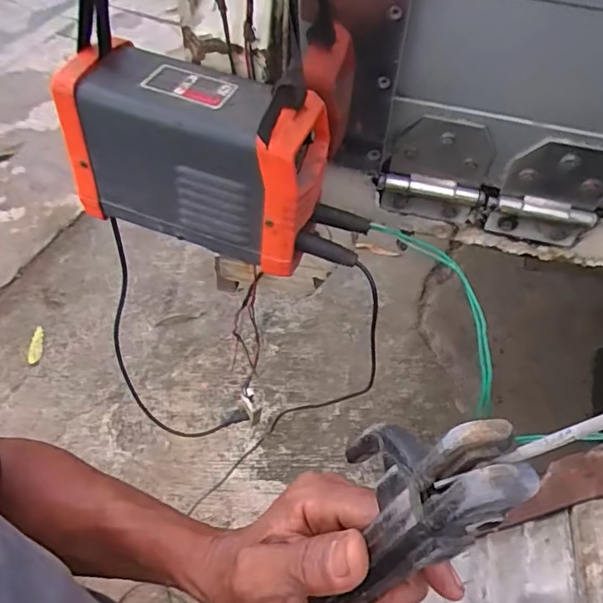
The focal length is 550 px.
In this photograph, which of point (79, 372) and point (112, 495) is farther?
point (79, 372)

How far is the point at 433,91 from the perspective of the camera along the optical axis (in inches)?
20.53

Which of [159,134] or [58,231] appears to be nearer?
[159,134]

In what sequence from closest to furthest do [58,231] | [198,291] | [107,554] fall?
[107,554] → [198,291] → [58,231]

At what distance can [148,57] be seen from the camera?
54.7 centimetres

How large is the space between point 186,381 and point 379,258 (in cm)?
86.0

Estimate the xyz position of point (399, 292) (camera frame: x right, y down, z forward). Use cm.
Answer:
(35.8, -3.3, 202.7)

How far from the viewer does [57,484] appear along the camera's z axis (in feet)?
1.26

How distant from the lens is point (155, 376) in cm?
193.7

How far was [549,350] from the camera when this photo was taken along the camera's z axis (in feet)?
6.24

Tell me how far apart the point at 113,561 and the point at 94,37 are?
1.531 feet

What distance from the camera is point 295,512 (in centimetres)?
27.6

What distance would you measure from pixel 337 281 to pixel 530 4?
1700 mm

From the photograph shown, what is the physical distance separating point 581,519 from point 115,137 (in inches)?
21.88

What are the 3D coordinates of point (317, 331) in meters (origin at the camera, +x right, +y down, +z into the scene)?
(0.057, 0.107, 1.968)

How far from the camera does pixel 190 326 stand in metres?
2.07

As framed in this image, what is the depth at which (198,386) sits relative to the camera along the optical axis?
187.4 centimetres

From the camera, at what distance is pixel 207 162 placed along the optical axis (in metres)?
0.51

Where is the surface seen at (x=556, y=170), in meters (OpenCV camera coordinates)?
(0.261, -0.134, 0.567)

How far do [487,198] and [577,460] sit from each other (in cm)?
28.5

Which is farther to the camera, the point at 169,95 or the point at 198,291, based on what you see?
the point at 198,291

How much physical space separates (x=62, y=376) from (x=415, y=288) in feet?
4.35

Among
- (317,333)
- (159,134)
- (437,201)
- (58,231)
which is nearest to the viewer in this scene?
(159,134)
